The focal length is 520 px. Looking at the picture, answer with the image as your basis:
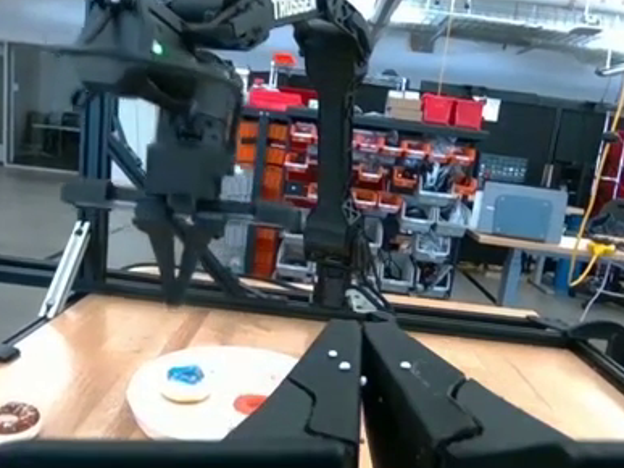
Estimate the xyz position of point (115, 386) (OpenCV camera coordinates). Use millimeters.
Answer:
(-194, 150, 507)

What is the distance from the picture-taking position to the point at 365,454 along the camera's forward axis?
43.2 centimetres

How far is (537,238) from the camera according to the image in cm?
235.7

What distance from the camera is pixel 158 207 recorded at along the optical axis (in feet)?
1.322

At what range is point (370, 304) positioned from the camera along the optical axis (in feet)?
2.581

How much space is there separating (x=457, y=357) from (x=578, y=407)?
153 mm

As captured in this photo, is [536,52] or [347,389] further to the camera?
[536,52]

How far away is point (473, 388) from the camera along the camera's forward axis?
72 mm

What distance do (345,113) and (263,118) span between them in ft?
7.459

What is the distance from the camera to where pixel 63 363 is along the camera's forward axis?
54.3cm

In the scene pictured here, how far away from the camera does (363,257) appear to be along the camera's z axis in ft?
2.536

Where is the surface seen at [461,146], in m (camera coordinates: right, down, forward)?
(0.702, -0.411, 2.452)

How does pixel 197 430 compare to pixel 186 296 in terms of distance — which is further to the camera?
pixel 186 296

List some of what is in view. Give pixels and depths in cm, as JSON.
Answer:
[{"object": "tiny blue donut", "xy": [186, 378], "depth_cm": 50.7}]

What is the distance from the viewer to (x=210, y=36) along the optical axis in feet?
1.328

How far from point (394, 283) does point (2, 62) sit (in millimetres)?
4263

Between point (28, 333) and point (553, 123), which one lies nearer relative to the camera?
point (28, 333)

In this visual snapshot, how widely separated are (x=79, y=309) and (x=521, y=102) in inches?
179.20
